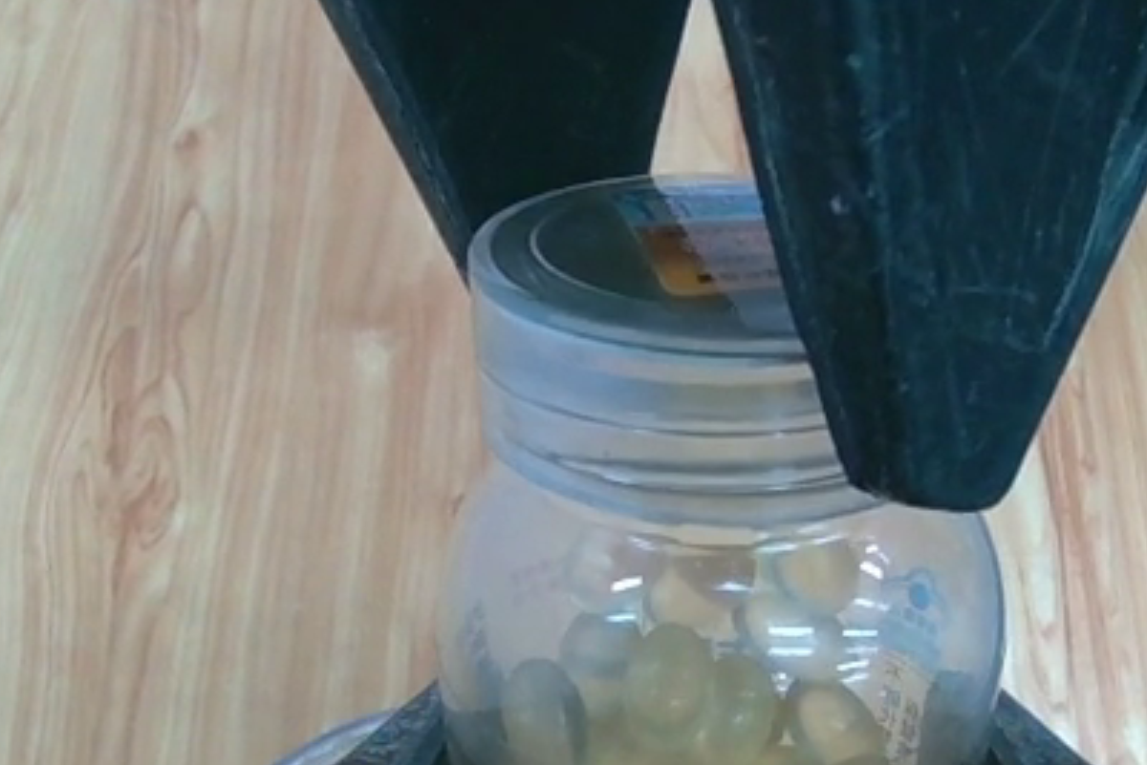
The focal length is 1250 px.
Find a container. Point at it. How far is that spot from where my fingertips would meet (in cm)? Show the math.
Where the fingertips would meet: pixel (721, 693), depth ≈ 14.9 cm
Container: pixel (724, 628), depth ≈ 9.1 cm
Forward = object depth - fingertip depth = 9.1 - 14.9 = -5.8 cm
Right of the fingertips ≈ 0.1 cm
Down from the fingertips ≈ -1.1 cm
Total distance = √(forward² + right² + down²) = √((-5.8)² + 0.1² + (-1.1)²) = 5.9 cm
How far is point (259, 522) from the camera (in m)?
0.394
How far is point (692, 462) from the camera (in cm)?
8.7
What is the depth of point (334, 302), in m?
0.427
